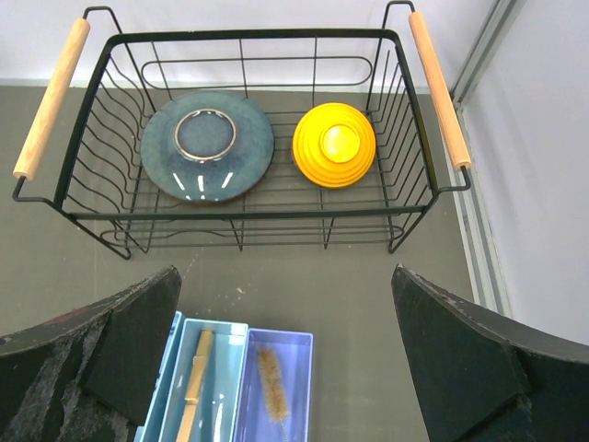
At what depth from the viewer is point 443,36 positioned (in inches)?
23.94

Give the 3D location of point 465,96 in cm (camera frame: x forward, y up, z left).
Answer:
(67.8, 24.2, -32.4)

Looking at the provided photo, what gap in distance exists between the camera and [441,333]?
0.101m

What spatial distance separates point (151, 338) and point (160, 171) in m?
0.468

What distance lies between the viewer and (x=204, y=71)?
657 mm

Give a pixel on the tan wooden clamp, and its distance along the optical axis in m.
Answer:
[192, 381], 0.408 m

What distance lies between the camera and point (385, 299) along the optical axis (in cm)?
49.8

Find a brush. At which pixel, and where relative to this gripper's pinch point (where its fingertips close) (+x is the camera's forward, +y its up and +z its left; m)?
(273,381), offset (0.264, -0.161, 0.020)

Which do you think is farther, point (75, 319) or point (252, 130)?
point (252, 130)

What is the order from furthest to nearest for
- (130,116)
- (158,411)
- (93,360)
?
1. (130,116)
2. (158,411)
3. (93,360)

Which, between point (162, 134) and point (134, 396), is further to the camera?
point (162, 134)

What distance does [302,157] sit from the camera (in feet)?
1.743

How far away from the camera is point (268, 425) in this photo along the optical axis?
1.383 feet

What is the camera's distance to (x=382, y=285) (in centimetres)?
50.7

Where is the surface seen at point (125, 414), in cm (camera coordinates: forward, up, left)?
(9.9, -5.3, 4.7)

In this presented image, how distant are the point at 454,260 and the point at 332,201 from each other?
7.83 inches

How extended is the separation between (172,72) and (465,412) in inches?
28.32

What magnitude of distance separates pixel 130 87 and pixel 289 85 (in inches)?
12.33

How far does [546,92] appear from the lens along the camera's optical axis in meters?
0.457
